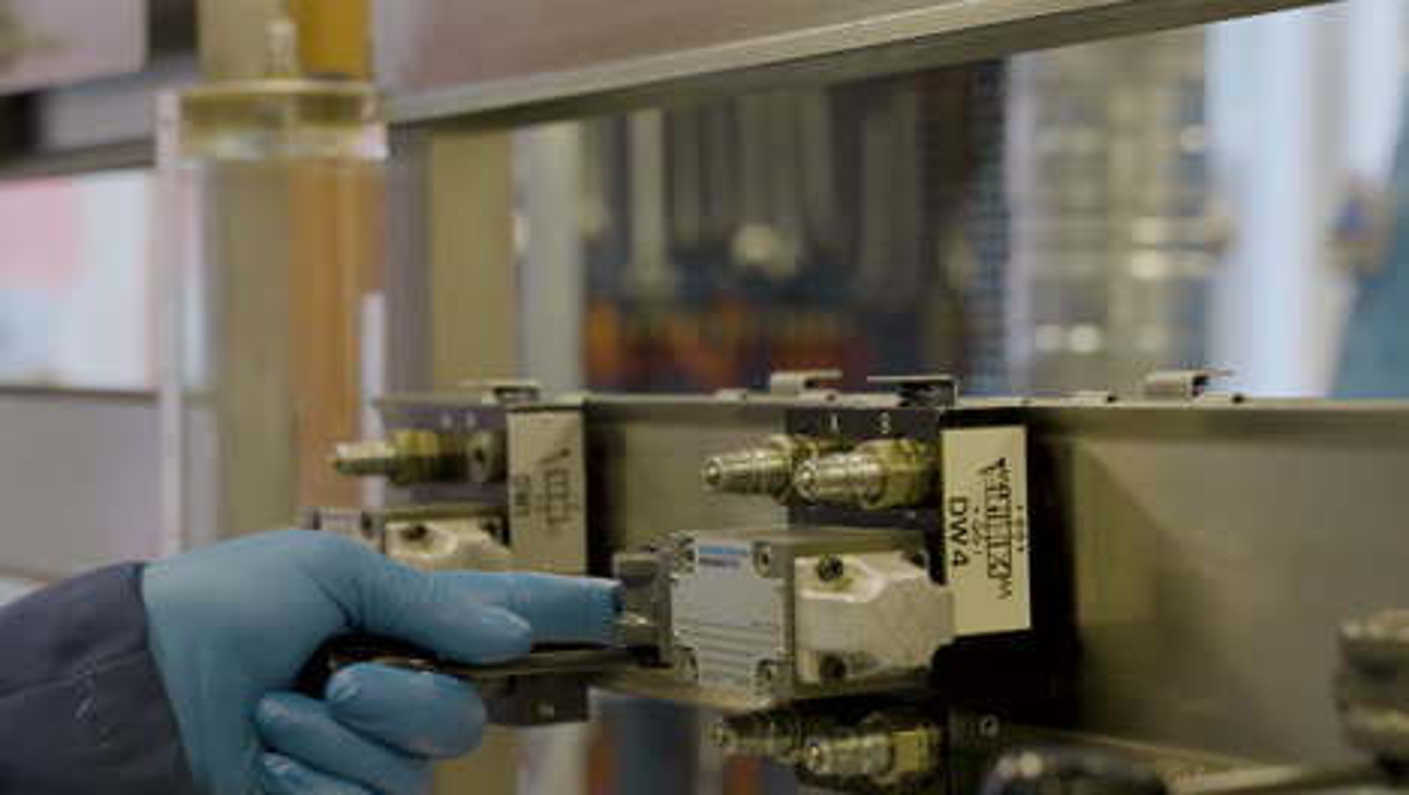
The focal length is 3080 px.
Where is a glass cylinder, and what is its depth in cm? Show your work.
Pixel: (266, 302)
Edge pixels: (242, 531), (284, 79)
Size in the image = sqrt((284 - 242)**2 + (531 - 79)**2) = 454 px
Physical size ~ 22.8 cm
Distance from the camera = focal length * physical size / size in the image = 3080 * 22.8 / 454 = 154.7 cm
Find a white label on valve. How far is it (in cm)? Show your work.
Pixel: (985, 528)
Edge pixels: (982, 429), (992, 630)
Size in the image = sqrt((992 - 982)**2 + (630 - 429)**2) = 201 px
Physical size ~ 7.2 cm
Distance from the camera = focal length * physical size / size in the image = 3080 * 7.2 / 201 = 110.3 cm
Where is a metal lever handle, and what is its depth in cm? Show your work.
Pixel: (462, 670)
Edge pixels: (308, 664), (651, 664)
Size in the image = 651 - 308 = 343 px
Physical size ~ 13.8 cm
Distance from the camera = focal length * physical size / size in the image = 3080 * 13.8 / 343 = 123.9 cm
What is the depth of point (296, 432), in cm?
153.7
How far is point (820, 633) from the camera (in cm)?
106.2
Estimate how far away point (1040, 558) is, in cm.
112.4
